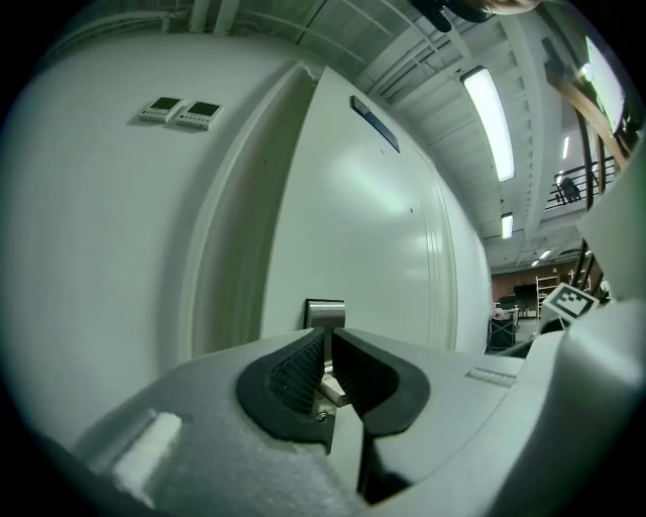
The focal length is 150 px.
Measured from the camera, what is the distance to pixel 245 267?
21.8 cm

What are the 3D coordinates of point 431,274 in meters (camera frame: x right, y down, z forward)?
(0.407, 0.076, 0.508)

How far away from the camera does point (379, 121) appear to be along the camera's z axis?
47.2 cm

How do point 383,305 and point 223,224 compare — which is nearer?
point 223,224

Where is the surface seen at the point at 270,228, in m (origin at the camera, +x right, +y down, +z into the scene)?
(-0.078, -0.036, 0.207)

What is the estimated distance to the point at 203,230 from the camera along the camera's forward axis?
0.190 meters

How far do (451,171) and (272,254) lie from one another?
7.242ft

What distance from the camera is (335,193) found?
0.268 m

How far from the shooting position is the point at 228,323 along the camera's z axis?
0.612ft

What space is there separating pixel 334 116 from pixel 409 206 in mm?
359

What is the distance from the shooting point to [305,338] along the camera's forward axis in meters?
0.086

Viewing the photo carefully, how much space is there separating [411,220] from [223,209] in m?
0.513

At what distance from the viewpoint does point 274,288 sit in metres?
0.181

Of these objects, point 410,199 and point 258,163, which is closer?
point 258,163

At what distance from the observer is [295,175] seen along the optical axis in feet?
0.727

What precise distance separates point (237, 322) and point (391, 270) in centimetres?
32.6

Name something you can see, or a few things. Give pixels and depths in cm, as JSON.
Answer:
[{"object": "lock plate", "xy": [325, 314], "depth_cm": 20.7}]

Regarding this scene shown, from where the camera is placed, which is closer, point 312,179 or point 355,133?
point 312,179
